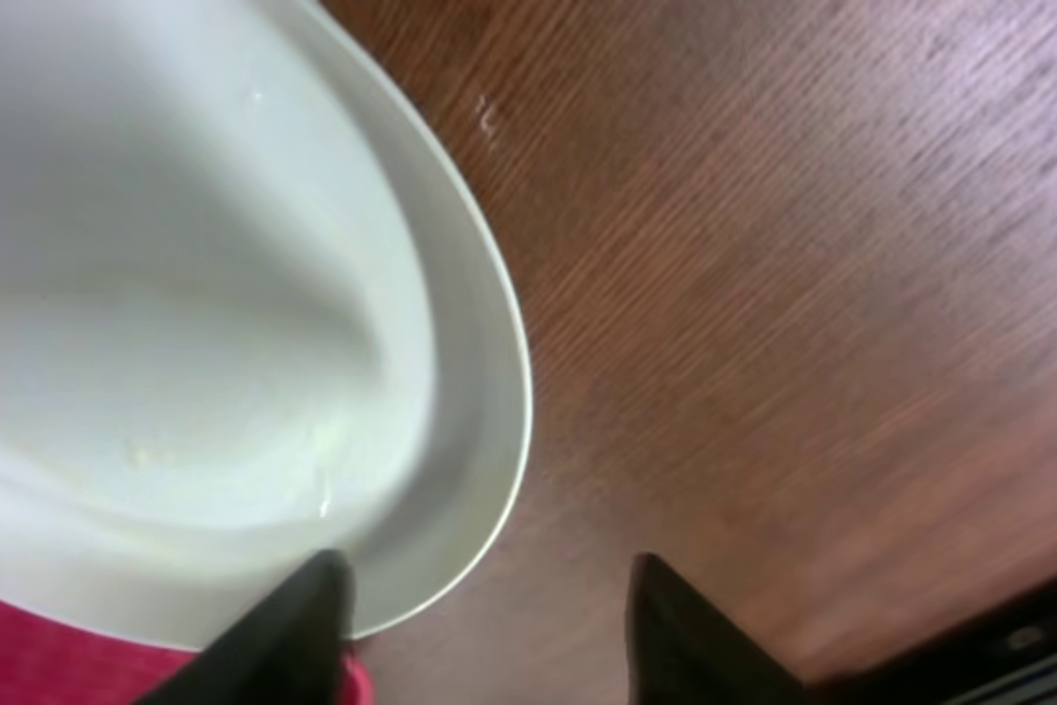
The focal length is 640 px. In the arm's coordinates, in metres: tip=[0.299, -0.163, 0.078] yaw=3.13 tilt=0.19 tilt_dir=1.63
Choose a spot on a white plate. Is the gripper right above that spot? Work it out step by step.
White plate: pixel (91, 128)
Going straight down, the gripper lands at: (480, 325)
Offset right in the image ≈ -0.083 m
Offset up in the image ≈ 0.044 m
Image right, in the arm's axes = (cos(yaw), sin(yaw)) = (cos(3.13), sin(3.13)) = (-1.000, 0.012)
Image up, in the arm's axes = (-sin(yaw), cos(yaw)) = (-0.012, -1.000)
Move = offset right × image right + offset up × image up = -0.083 × (-1.000, 0.012) + 0.044 × (-0.012, -1.000) = (0.082, -0.045) m
New position = tip + move = (0.299, -0.163) + (0.082, -0.045) = (0.381, -0.208) m
Distance to move = √(0.082² + (-0.045)²) = 0.094 m
Lined up (within 0.02 m)? 0.094 ≥ 0.02, so no
